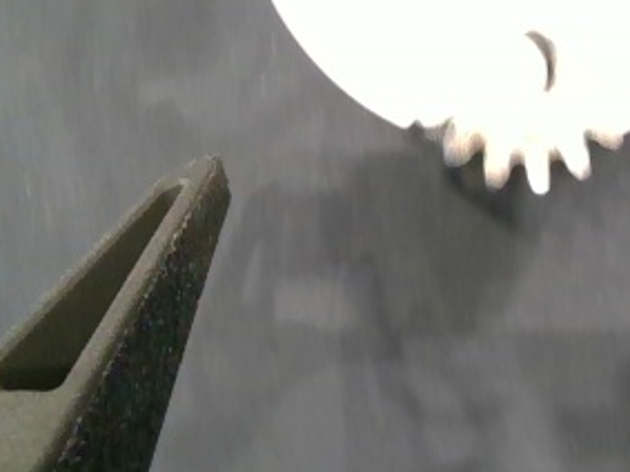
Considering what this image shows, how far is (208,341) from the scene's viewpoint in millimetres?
190

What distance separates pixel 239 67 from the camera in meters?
0.186

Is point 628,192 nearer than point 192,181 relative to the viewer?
No

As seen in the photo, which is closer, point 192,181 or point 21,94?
point 192,181

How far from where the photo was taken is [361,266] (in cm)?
18.8

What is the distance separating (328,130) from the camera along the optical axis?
0.186 m

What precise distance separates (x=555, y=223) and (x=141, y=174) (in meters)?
0.106

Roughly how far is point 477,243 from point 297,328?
0.051m

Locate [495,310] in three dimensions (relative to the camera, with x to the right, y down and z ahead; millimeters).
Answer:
(48, 20, 187)

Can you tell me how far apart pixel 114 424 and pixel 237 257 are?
0.101m

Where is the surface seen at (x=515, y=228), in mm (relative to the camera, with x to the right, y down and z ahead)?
(53, -2, 185)

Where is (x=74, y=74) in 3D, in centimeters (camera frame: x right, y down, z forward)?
(-5.8, -4.0, 18.8)

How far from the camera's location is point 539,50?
17.3cm

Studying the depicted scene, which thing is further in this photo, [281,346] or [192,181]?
[281,346]

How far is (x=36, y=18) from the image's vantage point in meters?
0.188

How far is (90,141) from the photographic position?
189 mm

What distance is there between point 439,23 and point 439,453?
0.111 metres

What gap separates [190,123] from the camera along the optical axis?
0.188 m

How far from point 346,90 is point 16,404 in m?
0.117

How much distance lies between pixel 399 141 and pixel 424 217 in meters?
0.021

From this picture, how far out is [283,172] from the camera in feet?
0.614
